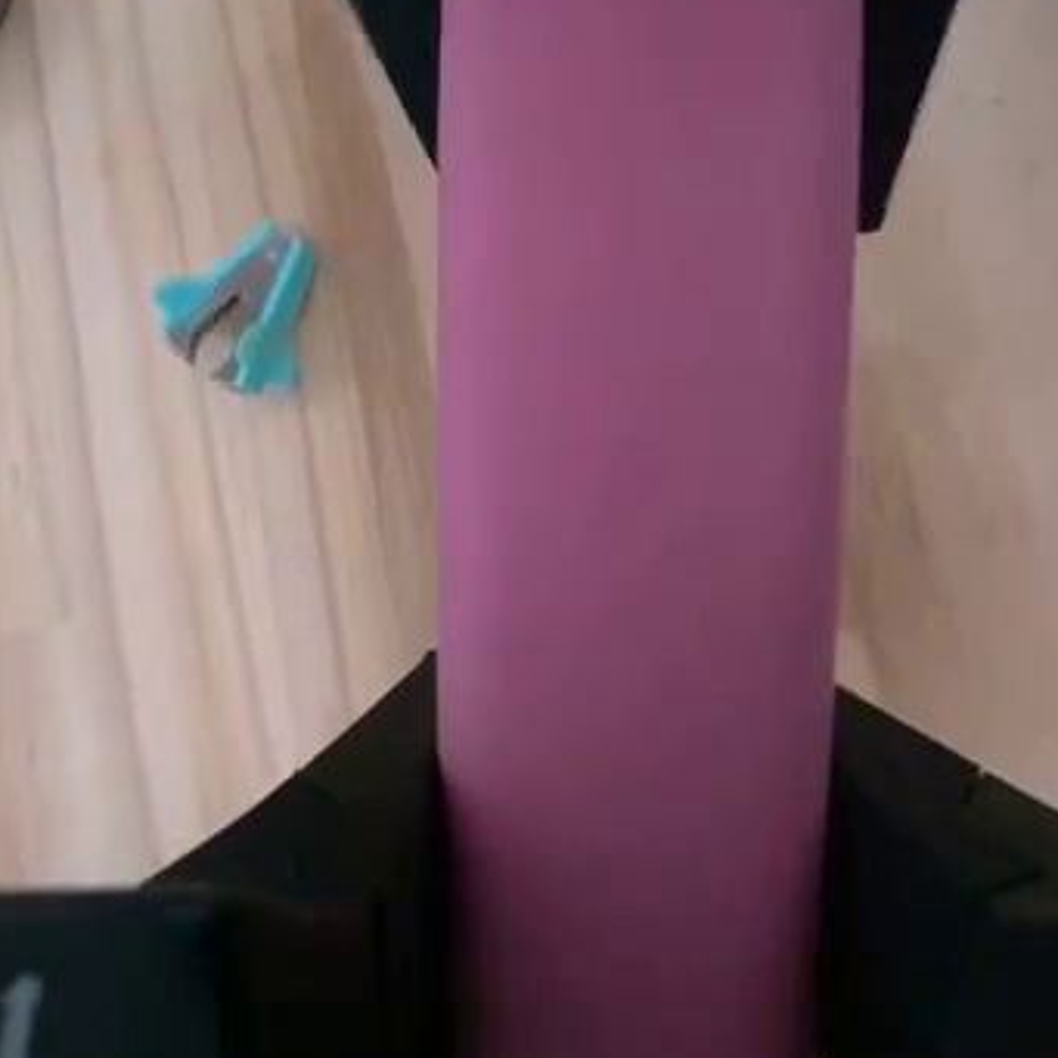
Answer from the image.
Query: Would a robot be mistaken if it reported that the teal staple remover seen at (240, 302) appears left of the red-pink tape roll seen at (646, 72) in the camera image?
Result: No
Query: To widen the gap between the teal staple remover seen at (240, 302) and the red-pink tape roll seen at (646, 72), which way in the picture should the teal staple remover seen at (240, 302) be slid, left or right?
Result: Left
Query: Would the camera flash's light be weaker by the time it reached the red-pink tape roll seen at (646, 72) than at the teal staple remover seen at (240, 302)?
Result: No
